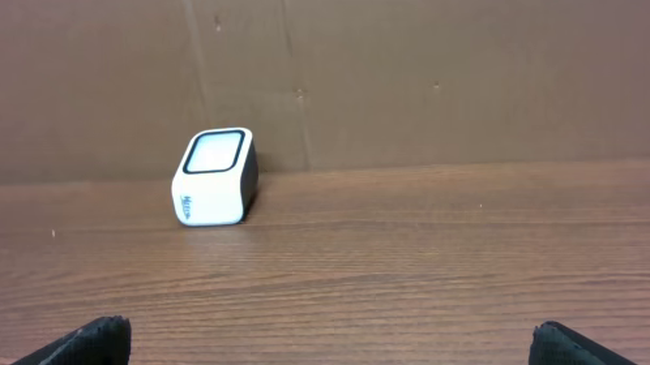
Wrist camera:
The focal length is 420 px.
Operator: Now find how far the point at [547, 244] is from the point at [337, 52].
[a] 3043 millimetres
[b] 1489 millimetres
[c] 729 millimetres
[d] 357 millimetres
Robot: d
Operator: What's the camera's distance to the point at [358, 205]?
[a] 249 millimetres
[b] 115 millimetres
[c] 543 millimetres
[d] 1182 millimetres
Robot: c
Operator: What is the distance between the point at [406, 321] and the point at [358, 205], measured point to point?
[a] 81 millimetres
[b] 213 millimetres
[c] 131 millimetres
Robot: b
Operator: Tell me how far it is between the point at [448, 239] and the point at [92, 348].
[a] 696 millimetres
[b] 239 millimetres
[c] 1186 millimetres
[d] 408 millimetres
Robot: d
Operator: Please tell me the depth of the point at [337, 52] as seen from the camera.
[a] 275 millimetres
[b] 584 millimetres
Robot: b
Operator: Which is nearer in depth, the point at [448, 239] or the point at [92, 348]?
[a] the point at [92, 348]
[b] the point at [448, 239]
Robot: a
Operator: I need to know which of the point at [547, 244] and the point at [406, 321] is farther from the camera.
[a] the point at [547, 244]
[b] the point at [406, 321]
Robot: a
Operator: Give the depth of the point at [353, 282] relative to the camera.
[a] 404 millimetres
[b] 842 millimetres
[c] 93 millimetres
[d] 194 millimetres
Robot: a
